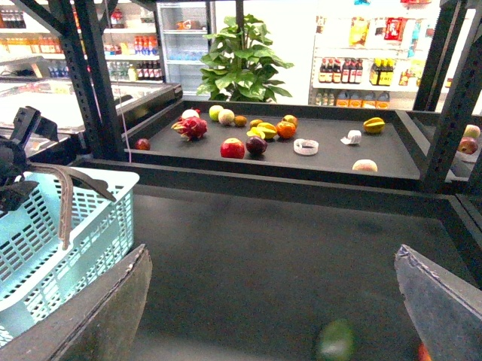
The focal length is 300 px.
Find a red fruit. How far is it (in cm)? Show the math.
Location: (231, 147)
Edges: (221, 148), (244, 148)
Span in pixels = 244 - 221 = 23 px
Real span ≈ 8.9 cm
Distance from the camera = focal length × real span / span in pixels = 300 × 8.9 / 23 = 116.1 cm
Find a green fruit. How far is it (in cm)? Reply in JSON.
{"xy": [215, 109], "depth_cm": 153.9}
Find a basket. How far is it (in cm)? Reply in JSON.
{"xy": [42, 274], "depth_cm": 41.8}
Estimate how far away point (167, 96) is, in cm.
156.7
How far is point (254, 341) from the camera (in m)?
0.530
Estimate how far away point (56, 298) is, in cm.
46.5
